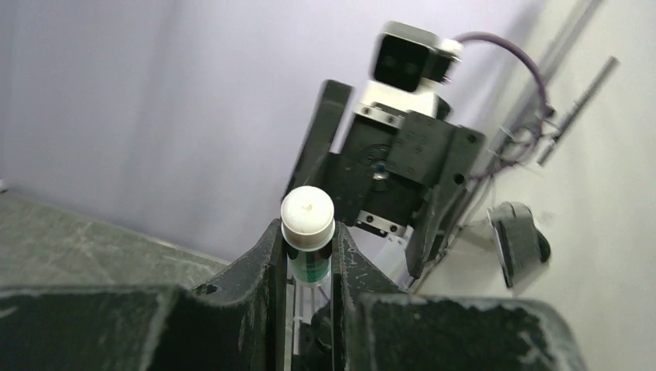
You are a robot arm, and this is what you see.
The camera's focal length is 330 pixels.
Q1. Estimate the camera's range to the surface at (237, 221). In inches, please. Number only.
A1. 32.8

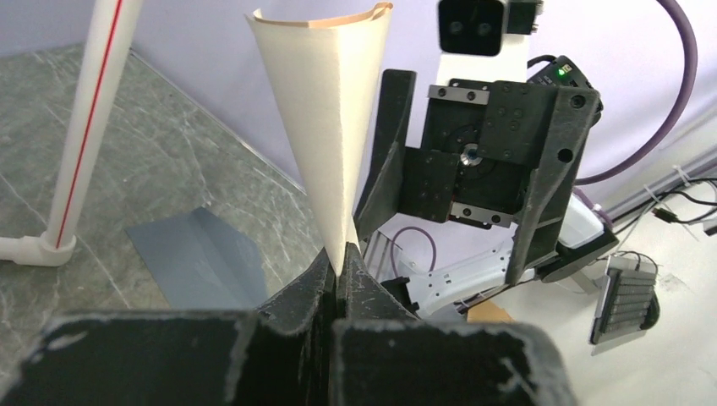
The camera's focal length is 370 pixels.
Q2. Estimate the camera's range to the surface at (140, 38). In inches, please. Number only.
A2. 31.5

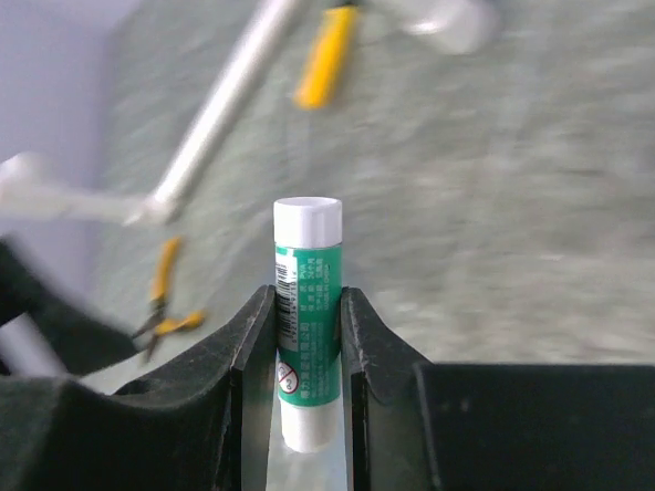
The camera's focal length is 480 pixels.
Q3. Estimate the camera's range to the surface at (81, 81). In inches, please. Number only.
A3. 32.0

